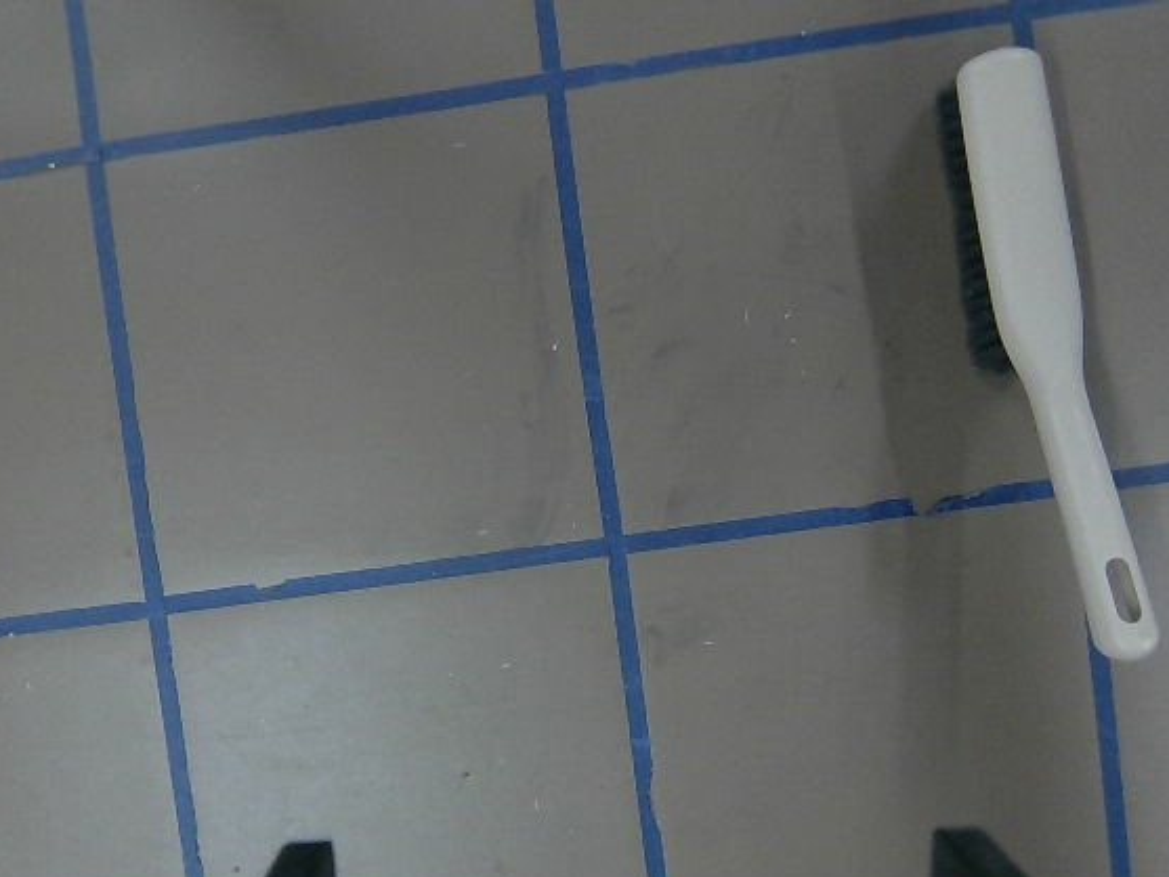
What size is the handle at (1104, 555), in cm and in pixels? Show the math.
Real size ≈ 12.4 cm
Endpoints: (1059, 383), (1132, 659)
Size in the image = sqrt((1132 - 1059)^2 + (659 - 383)^2) = 285 px
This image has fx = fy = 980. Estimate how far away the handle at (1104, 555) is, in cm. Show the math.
Depth = focal length * real size / size in the image = 980 * 12.4 / 285 = 42.6 cm
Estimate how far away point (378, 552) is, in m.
0.508
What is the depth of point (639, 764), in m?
0.509
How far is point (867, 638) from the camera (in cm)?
50.2
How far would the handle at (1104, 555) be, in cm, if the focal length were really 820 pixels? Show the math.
Depth = focal length * real size / size in the image = 820 * 12.4 / 285 = 35.7 cm
